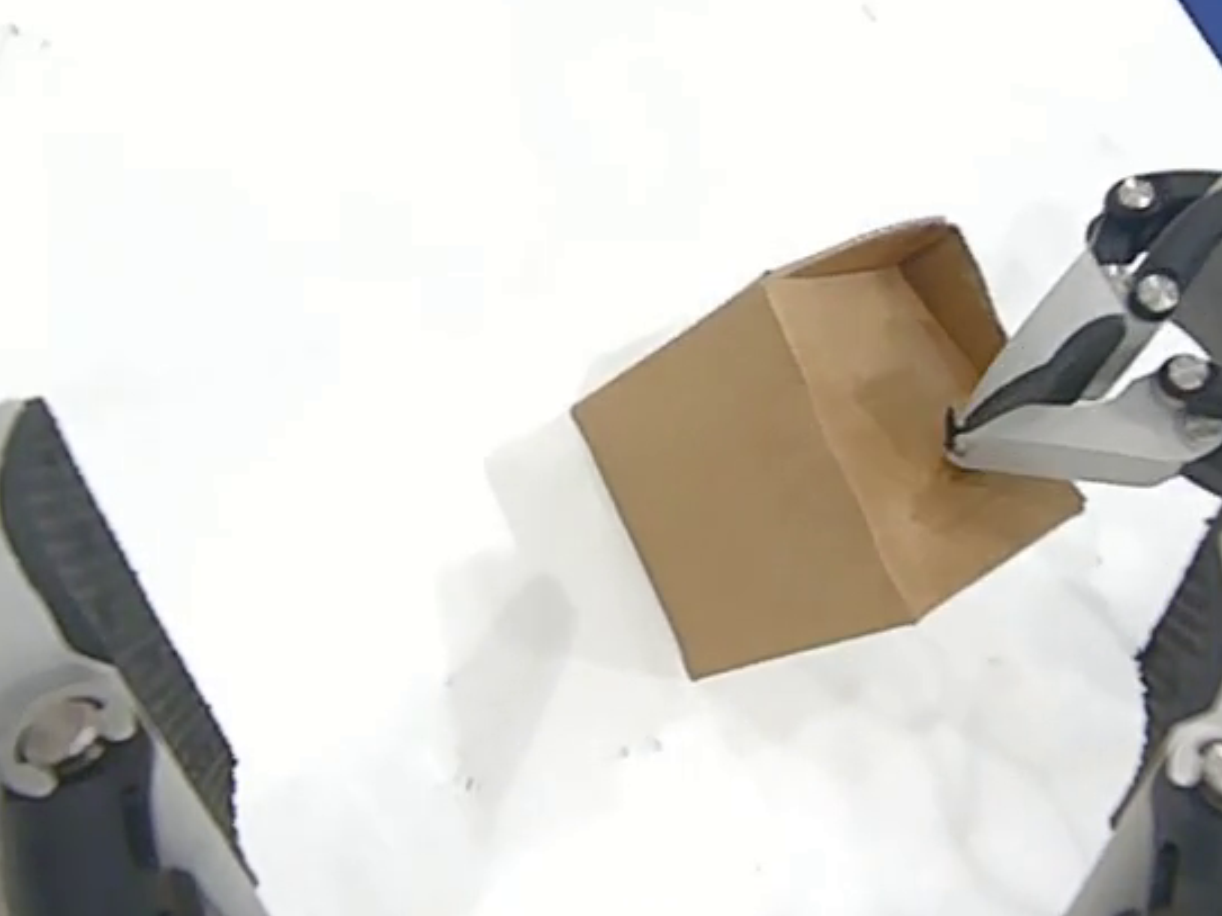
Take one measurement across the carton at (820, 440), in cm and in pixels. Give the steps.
Actual span ≈ 8.0 cm
Edges: (750, 286), (904, 626)
Apparent span = √((904 - 750)² + (626 - 286)²) = 373 px
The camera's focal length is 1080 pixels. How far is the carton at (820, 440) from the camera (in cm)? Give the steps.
Depth = focal length · actual span / apparent span = 1080 · 8.0 / 373 = 23.2 cm
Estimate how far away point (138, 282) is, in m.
0.235
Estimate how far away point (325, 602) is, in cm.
23.6
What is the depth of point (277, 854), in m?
0.213
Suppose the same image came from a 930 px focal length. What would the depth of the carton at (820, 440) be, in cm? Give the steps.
Depth = focal length · actual span / apparent span = 930 · 8.0 / 373 = 19.9 cm
